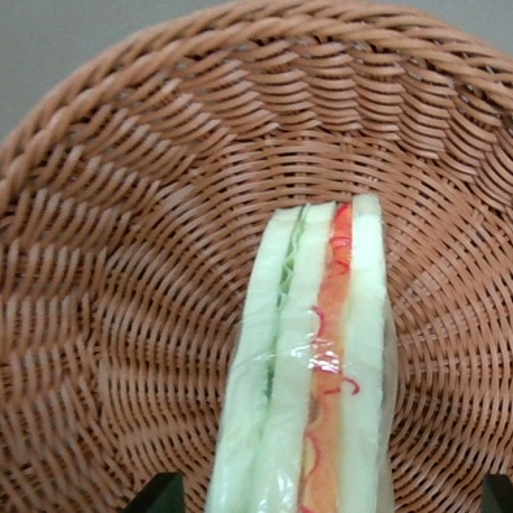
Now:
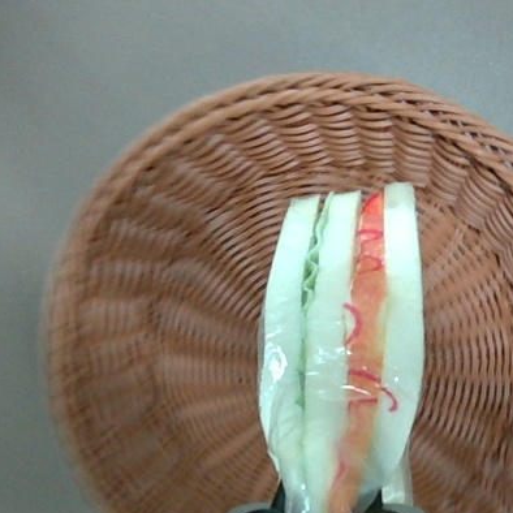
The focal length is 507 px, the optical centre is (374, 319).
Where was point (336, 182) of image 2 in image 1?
[327, 151]
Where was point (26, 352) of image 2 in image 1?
out of view
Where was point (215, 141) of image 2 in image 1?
[171, 88]
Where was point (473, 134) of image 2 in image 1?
[507, 85]
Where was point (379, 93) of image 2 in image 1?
[387, 27]
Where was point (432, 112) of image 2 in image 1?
[456, 54]
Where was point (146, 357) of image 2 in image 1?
[87, 366]
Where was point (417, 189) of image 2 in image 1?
[426, 162]
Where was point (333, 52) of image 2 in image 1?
out of view
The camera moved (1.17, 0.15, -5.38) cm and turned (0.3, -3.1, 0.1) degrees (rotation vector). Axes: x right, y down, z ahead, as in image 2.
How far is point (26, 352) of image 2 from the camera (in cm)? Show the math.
Same point in image 1: out of view, so can't triangulate
Estimated depth: about 32.5 cm
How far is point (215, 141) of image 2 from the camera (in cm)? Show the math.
Same point in image 1: (171, 88)
Lens distortion: small
Without the rotation = (171, 88) rotated by (-0.3, 3.1, -0.1) degrees = (202, 96)
Disparity in y = 96 - 141 = -45 px
Pixels from centre = 96 - 319 = -223 px
Depth = (focal length * move down - pixels from centre * move ahead) / disparity = (507 * 0.15 - (-223) * (-5.38)) / (-45) = (76.05 - 1199.74) / (-45) = -1123.69 / (-45) = 25.0 cm
